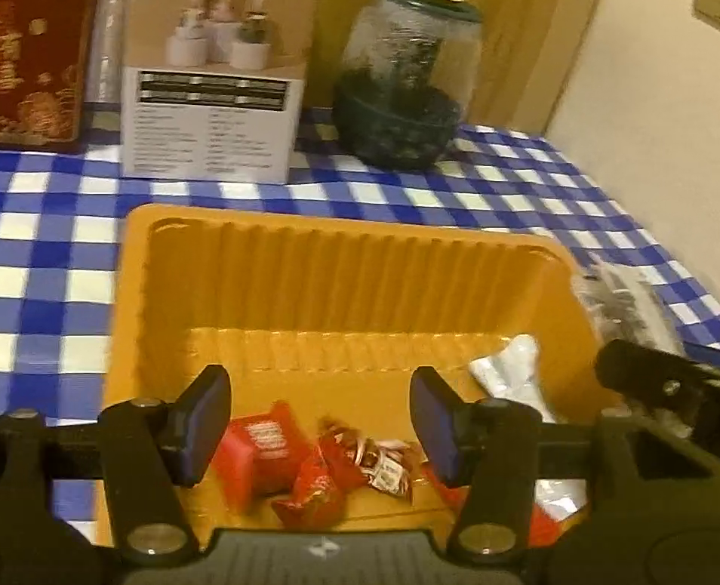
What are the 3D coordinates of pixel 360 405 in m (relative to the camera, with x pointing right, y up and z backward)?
(0.001, -0.061, -0.301)

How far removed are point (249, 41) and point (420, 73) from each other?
0.505ft

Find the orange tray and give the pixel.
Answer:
[156, 293]

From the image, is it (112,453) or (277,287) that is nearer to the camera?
(112,453)

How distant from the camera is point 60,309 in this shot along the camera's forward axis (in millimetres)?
285

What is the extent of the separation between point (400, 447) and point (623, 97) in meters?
0.530

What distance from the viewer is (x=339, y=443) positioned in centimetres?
25.6

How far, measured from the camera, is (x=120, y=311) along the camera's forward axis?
0.219 meters

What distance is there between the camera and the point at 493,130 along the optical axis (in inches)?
26.36

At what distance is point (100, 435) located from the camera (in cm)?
8.6

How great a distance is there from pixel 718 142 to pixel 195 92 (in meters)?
0.507

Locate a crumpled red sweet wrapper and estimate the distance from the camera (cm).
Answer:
(315, 479), 23.2 cm

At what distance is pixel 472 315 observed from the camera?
36.0cm

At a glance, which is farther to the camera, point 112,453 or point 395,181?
point 395,181

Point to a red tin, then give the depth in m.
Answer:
[22,50], 0.328 m

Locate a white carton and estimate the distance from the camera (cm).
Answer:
(216,59), 35.8 cm

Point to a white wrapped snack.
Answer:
(509, 372)

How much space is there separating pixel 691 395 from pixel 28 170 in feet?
1.419

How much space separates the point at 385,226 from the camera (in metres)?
0.320

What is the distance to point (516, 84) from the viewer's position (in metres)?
0.644

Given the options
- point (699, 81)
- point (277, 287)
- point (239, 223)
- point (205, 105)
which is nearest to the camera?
point (239, 223)

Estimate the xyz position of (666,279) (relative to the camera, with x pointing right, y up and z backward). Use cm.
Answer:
(30.8, 0.7, -50.7)

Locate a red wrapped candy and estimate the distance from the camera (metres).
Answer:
(263, 444), 0.230 metres
